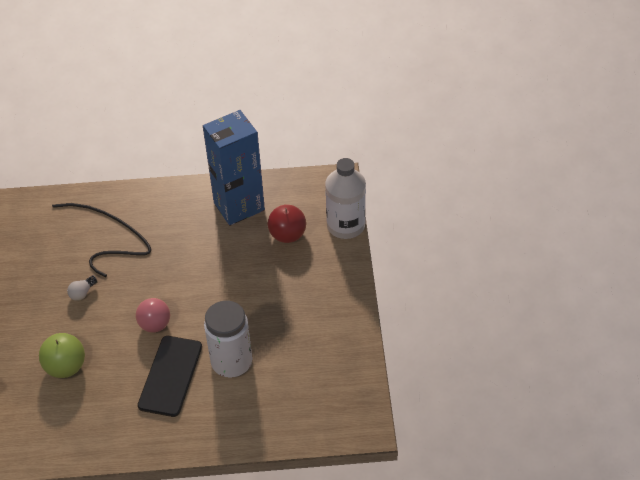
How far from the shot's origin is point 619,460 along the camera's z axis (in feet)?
8.021

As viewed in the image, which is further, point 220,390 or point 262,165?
point 262,165

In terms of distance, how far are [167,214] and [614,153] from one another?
4.816 ft

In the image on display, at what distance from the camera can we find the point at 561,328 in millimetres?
2666

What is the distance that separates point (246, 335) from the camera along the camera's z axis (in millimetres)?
1745

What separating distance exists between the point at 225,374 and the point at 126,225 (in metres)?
0.375

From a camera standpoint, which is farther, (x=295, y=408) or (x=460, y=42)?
(x=460, y=42)

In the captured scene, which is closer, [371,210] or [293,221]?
[293,221]

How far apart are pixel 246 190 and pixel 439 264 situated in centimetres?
94.7

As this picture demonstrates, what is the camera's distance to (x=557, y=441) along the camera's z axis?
247.7cm

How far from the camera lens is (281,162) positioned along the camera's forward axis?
3024 millimetres

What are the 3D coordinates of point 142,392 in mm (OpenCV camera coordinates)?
(-282, 242, 1783)

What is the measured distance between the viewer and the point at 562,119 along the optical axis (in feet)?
10.178

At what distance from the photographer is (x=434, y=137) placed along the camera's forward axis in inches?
120.86

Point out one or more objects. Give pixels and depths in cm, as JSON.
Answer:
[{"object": "bottle", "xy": [345, 200], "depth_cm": 190.2}]

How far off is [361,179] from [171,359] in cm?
43.9

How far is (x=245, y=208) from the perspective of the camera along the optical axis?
6.542 feet

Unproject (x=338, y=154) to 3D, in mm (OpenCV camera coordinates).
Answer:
(50, -231, 3038)
